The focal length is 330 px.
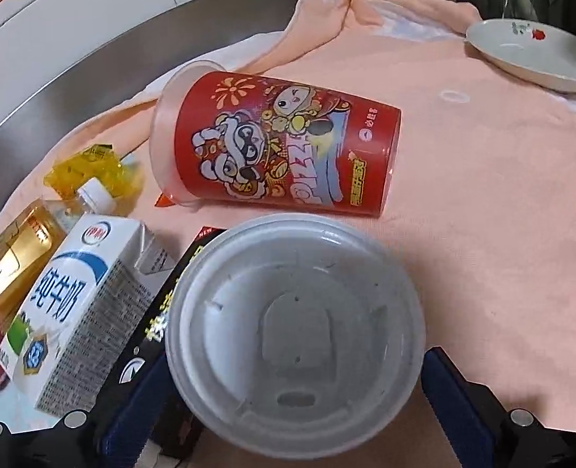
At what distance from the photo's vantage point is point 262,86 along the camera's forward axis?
0.490 ft

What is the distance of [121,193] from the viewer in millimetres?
231

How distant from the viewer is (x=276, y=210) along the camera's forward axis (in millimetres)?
191

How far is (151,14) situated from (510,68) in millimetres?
400

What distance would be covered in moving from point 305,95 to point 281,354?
0.113 meters

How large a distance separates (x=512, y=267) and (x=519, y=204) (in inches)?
1.78

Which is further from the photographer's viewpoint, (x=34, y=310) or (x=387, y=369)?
(x=34, y=310)

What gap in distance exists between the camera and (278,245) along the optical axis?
0.128 metres

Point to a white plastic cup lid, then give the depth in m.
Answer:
[297, 331], 0.117 m

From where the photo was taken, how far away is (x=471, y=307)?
12.2 centimetres

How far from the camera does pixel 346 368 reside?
108mm

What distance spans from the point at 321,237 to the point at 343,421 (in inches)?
2.74

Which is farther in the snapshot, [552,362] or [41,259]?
[41,259]

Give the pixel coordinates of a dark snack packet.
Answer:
[163,303]

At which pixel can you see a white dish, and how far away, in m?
(537, 53), 0.255 m

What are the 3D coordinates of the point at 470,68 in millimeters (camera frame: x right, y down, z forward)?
(177, -168, 259)

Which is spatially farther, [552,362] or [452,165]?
[452,165]

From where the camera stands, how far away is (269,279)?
12.5cm

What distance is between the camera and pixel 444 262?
140mm

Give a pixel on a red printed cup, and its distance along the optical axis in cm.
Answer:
(286, 144), 14.1 cm

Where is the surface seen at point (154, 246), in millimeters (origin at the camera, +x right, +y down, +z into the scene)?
(-69, 5, 161)
